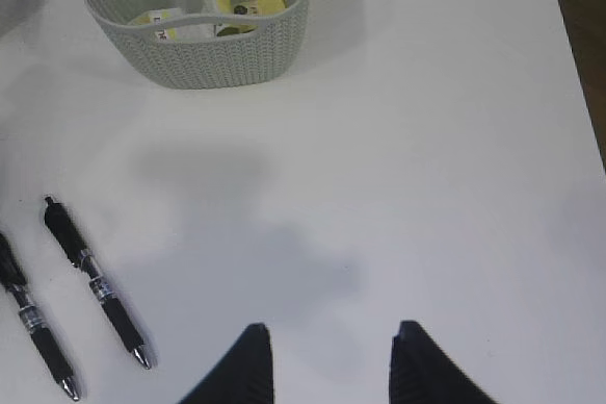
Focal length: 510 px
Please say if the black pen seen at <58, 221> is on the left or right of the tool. That's left.
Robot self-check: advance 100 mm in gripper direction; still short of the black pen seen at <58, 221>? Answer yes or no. Yes
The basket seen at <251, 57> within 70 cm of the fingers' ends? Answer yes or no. Yes
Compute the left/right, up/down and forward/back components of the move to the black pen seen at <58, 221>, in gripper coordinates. Move 189 mm left, 73 mm down and 242 mm forward.
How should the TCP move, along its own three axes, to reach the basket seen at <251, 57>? In the end effector's own frame, reaching the basket seen at <251, 57> takes a move of 51 mm left, 34 mm up and 289 mm forward.
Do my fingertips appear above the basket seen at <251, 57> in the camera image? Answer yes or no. No.
